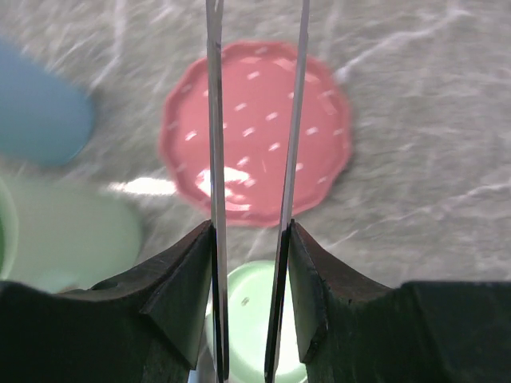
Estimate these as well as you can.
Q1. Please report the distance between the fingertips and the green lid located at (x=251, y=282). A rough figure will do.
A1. 180 millimetres

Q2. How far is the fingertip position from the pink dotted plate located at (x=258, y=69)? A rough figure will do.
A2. 241 millimetres

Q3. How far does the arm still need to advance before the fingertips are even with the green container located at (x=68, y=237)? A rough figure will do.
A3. 40 millimetres

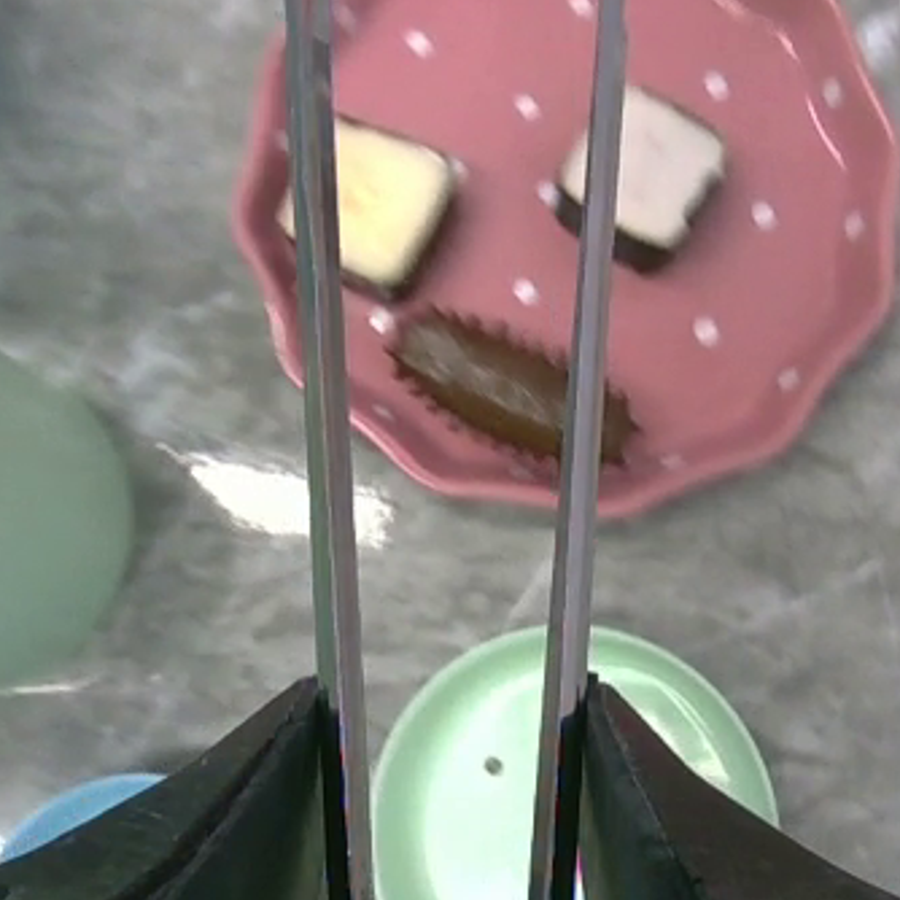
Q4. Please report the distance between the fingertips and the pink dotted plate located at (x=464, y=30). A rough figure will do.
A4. 261 millimetres

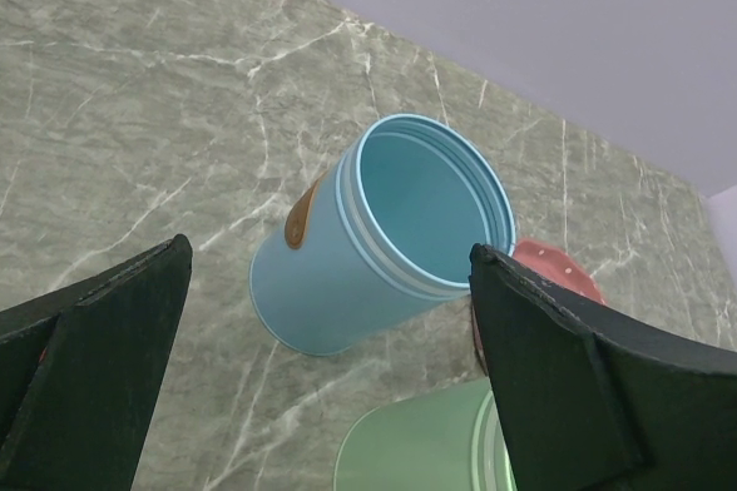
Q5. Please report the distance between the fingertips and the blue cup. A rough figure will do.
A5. 91 millimetres

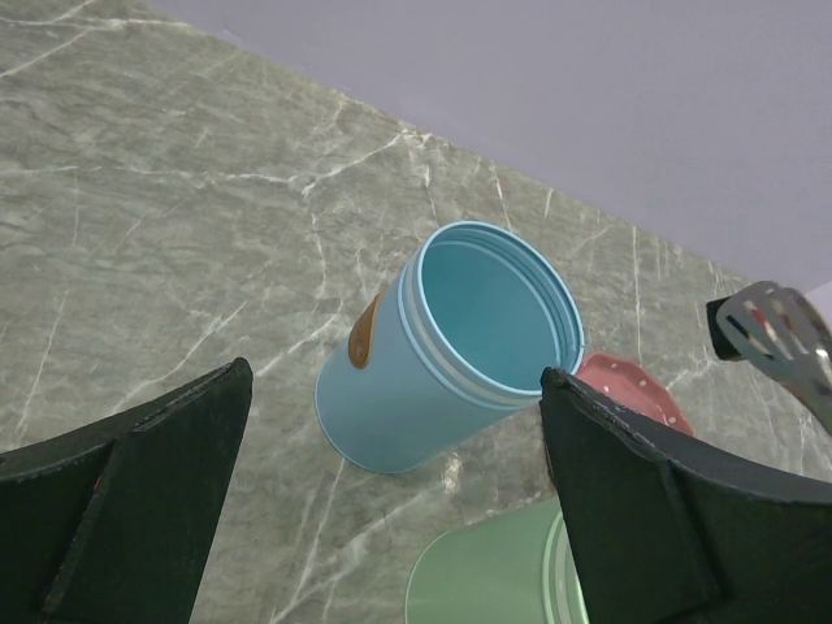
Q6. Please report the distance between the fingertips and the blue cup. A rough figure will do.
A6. 85 millimetres

